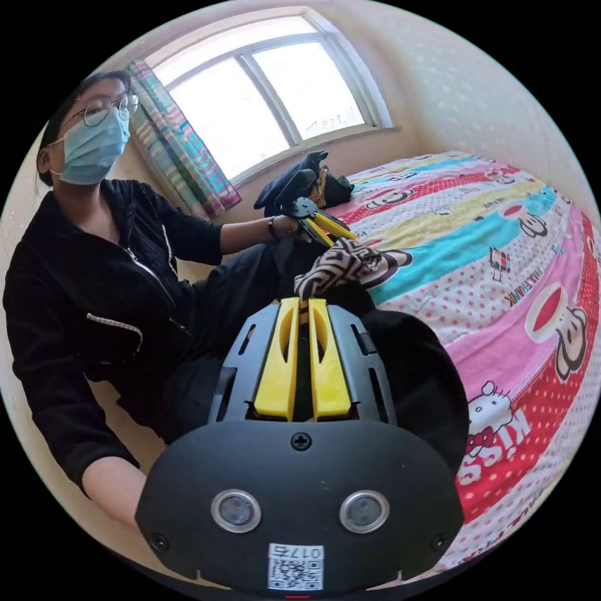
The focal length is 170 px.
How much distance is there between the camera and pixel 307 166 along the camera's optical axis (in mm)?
515

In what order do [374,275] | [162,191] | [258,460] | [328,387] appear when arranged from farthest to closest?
[162,191] > [374,275] > [328,387] > [258,460]

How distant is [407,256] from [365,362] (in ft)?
0.982

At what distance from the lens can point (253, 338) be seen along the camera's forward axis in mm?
86

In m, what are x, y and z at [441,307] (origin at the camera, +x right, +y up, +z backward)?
(0.201, -0.002, -0.202)

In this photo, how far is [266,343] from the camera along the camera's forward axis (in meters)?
0.084

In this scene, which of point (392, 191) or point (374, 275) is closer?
point (374, 275)

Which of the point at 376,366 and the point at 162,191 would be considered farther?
the point at 162,191

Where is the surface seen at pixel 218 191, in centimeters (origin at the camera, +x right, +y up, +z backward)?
(-59.6, 83.9, -104.9)

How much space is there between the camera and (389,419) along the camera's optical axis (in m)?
0.052

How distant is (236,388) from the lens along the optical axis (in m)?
0.064

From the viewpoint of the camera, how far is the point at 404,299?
0.238 meters

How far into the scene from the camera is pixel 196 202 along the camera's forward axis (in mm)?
957

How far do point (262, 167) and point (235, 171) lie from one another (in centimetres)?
25.5

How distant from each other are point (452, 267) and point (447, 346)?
0.147 m

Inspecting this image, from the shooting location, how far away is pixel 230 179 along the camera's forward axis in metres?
1.162

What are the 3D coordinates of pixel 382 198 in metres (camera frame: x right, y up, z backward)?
(0.298, 0.388, -0.519)

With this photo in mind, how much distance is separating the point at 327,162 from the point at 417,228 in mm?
1256

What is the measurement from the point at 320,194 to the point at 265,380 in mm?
698

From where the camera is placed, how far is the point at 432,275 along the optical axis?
23.8cm

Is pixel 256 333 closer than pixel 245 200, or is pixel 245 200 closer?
pixel 256 333

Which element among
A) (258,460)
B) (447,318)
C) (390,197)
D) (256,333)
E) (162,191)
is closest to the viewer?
(258,460)

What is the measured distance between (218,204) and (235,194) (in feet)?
0.594
